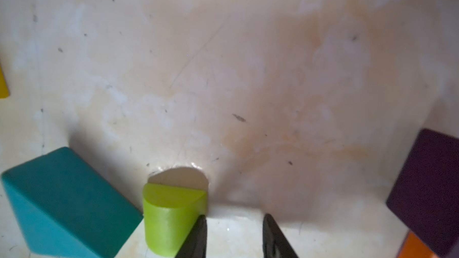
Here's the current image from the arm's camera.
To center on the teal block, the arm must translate left.
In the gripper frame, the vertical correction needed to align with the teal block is 0.014 m up.
